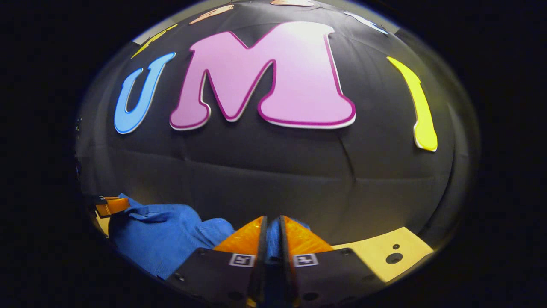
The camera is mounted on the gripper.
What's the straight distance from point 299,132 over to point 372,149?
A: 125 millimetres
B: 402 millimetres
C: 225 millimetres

A: 125 millimetres

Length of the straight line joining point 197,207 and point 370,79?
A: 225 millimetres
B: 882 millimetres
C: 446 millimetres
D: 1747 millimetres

C: 446 millimetres

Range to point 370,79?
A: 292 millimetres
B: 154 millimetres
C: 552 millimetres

B: 154 millimetres

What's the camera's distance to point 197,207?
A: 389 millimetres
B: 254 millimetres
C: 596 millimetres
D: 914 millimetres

B: 254 millimetres

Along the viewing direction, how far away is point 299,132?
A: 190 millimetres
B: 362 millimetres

A: 190 millimetres

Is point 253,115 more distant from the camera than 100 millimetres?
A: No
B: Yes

B: Yes

